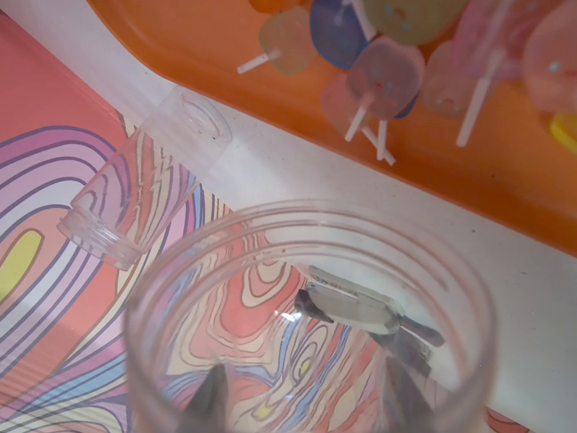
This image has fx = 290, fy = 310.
Relative to point column 390, row 187, how far back does point column 213, row 213 sit? approx. 31.8 cm
In this picture, how far from the camera is point column 558, row 151? approx. 8.8 cm
Report the depth value at point column 217, row 24. approx. 13.3 cm
depth from camera for point column 27, row 116 approx. 36.3 cm
What's the depth of point column 266, row 154 in this frame? approx. 22.1 cm
Point column 547, row 213 is how far from the camera? approx. 10.7 cm
